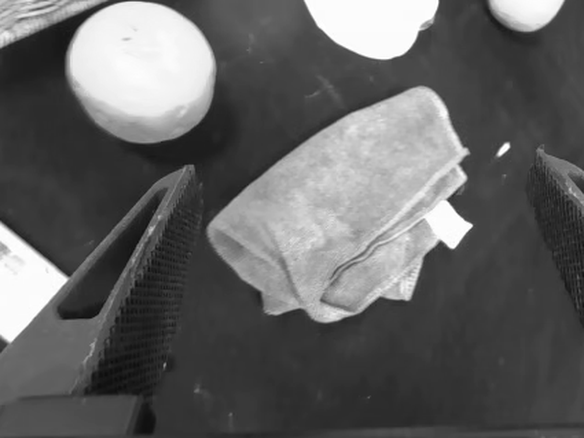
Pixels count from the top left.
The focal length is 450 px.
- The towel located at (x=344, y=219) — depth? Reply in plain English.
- 0.277 meters or so.
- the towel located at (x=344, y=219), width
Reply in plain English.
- Approximately 0.119 meters.
